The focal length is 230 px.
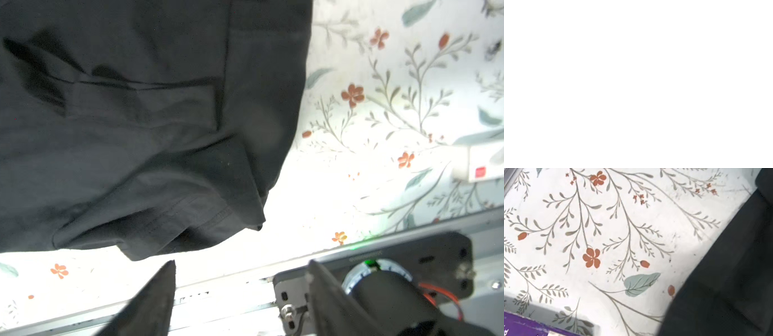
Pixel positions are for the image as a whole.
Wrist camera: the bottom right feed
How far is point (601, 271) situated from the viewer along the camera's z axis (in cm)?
20.8

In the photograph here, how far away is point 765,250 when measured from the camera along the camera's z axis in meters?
0.188

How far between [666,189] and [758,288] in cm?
10.8

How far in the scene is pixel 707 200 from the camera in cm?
21.1

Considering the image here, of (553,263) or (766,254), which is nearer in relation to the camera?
(766,254)

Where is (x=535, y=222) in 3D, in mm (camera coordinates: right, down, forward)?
(-106, -28, 232)

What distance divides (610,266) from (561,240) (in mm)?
56

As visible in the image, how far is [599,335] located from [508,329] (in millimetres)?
77

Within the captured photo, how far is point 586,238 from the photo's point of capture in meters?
0.219

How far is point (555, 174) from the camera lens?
242mm

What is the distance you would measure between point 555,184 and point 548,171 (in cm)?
1.7

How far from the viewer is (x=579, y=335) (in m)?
0.179

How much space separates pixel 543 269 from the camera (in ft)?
0.714

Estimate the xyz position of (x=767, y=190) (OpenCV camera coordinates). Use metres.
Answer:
(0.101, -0.045, 0.195)

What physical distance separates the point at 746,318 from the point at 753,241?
56 mm

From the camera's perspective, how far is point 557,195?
0.235 metres

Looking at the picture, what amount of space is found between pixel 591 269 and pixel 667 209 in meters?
0.086

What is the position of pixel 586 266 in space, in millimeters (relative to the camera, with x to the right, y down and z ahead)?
(-49, 13, 212)

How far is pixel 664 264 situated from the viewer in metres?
0.202

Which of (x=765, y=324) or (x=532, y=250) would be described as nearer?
(x=765, y=324)
